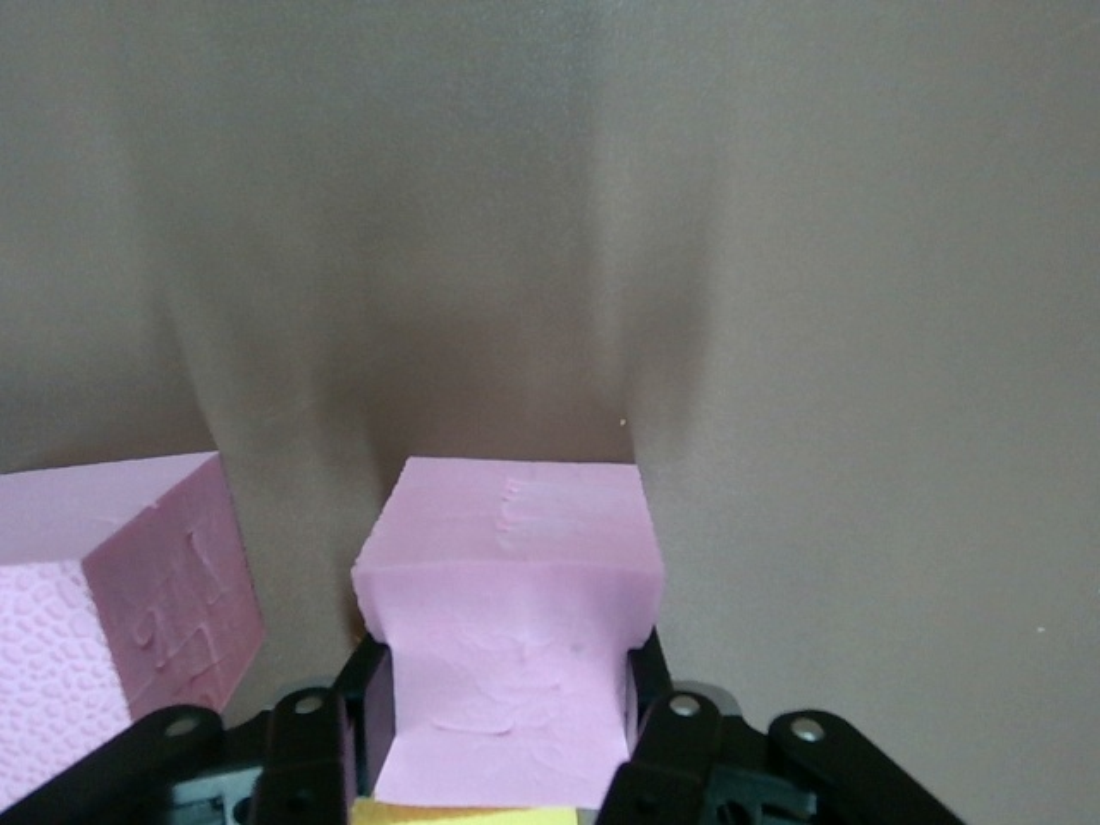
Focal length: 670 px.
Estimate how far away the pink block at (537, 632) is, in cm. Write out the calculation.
True size ≈ 5.7 cm
Edge pixels: (371, 631), (646, 634)
Size in the image = √((646 − 371)² + (634 − 631)²) = 275 px
Distance from the camera = focal length × true size ÷ size in the image = 670 × 5.7 ÷ 275 = 13.9 cm
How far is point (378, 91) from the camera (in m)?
0.157
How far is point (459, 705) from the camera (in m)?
0.143
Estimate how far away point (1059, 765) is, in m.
0.225
